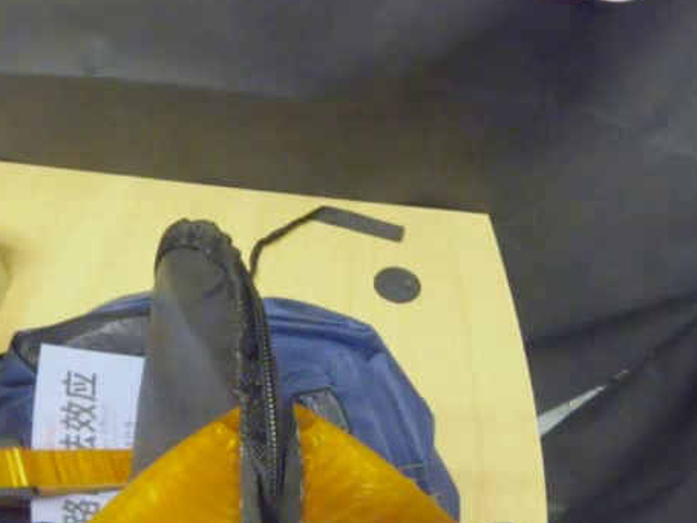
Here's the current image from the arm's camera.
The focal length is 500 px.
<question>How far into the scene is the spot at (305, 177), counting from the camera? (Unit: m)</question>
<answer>0.648 meters</answer>
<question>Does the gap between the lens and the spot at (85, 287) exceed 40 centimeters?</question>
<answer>Yes</answer>
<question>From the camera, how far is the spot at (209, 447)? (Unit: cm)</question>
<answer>11.6 centimeters</answer>
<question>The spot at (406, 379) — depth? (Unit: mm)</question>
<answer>455 millimeters</answer>
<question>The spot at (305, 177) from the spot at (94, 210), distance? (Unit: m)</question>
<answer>0.296 meters</answer>
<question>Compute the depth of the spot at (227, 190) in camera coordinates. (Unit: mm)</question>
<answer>678 millimeters</answer>
